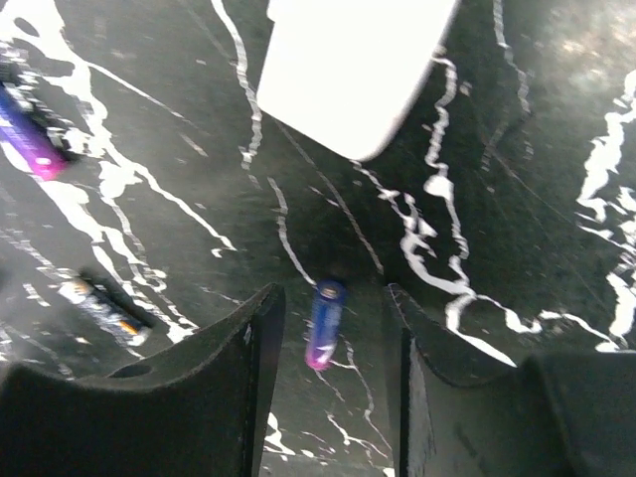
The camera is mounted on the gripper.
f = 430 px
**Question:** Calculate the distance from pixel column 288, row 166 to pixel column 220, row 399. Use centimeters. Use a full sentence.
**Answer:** Measured point to point, pixel column 288, row 166 and pixel column 220, row 399 are 7.1 centimeters apart.

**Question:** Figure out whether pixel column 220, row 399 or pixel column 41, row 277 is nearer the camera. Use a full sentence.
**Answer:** Between pixel column 220, row 399 and pixel column 41, row 277, the nearer to the camera turns out to be pixel column 220, row 399.

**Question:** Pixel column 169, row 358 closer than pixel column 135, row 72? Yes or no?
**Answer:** Yes.

